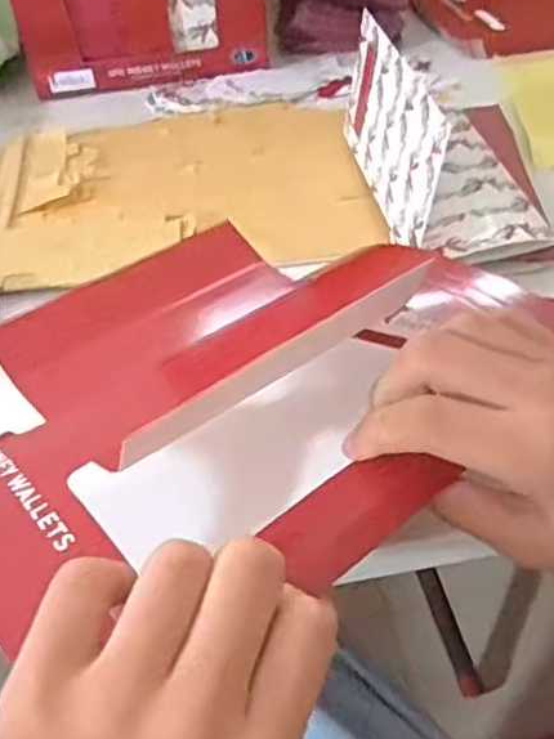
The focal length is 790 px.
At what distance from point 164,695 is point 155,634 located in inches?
0.54

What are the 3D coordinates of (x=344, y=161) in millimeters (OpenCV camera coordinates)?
(47, -144, 543)

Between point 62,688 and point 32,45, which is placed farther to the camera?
point 32,45

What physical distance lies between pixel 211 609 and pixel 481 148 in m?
0.411

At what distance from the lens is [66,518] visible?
25.3 centimetres

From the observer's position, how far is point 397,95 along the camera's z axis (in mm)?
454

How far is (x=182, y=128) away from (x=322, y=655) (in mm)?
491

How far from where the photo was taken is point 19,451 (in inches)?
11.20

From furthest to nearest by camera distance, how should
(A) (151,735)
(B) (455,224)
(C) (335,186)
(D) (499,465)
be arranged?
1. (C) (335,186)
2. (B) (455,224)
3. (D) (499,465)
4. (A) (151,735)

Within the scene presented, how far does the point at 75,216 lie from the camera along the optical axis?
52.2cm

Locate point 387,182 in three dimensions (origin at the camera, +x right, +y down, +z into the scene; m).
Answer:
(0.067, -0.113, 0.473)

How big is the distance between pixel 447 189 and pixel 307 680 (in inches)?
13.96

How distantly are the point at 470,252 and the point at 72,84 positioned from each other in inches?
16.19

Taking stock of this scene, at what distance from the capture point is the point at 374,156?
1.631 feet

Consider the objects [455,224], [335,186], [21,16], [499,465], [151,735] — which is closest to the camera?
[151,735]

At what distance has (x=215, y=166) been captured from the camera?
1.838 feet

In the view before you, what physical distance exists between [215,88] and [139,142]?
0.110 metres

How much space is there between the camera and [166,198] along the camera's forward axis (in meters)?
0.534

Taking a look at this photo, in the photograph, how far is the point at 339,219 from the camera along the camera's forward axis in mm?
501

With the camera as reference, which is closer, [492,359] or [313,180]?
[492,359]

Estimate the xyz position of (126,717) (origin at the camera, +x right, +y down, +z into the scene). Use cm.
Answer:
(-3.3, 7.7, 17.5)

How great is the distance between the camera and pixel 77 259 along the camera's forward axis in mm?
487

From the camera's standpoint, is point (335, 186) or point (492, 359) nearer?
point (492, 359)
